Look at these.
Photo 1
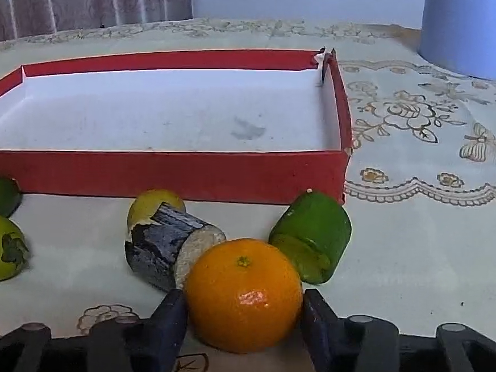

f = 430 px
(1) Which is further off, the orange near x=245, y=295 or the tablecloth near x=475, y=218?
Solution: the tablecloth
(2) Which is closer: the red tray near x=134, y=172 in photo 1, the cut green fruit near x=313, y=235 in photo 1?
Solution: the cut green fruit
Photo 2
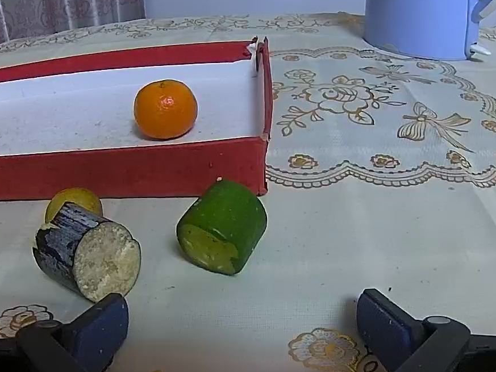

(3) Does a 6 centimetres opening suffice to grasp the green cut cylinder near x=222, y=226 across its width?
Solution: yes
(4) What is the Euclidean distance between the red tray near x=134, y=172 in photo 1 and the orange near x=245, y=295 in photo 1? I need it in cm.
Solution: 12.6 centimetres
